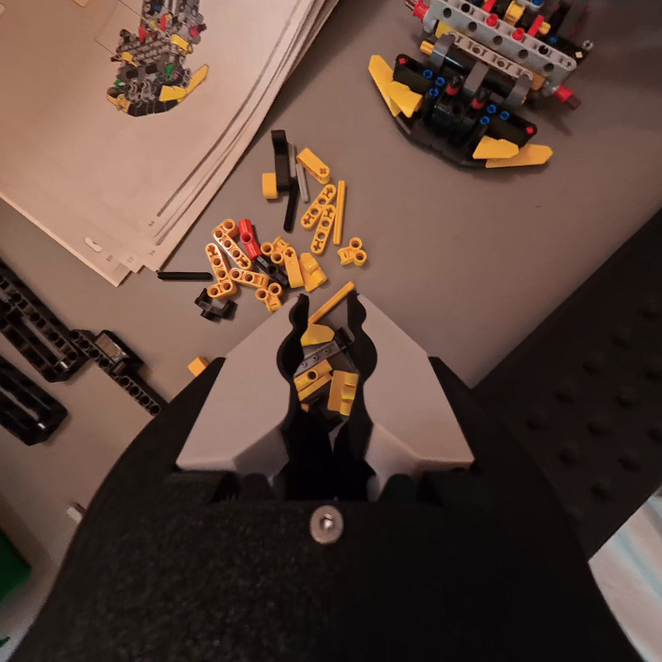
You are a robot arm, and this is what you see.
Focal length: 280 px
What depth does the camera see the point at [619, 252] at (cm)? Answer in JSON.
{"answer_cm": 16.8}
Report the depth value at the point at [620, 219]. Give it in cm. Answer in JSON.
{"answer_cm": 17.3}
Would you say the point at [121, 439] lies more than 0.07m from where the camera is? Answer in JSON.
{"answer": true}
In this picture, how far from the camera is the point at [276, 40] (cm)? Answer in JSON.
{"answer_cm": 16.3}
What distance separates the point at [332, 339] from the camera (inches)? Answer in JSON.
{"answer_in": 6.5}
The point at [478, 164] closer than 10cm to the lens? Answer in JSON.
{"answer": false}
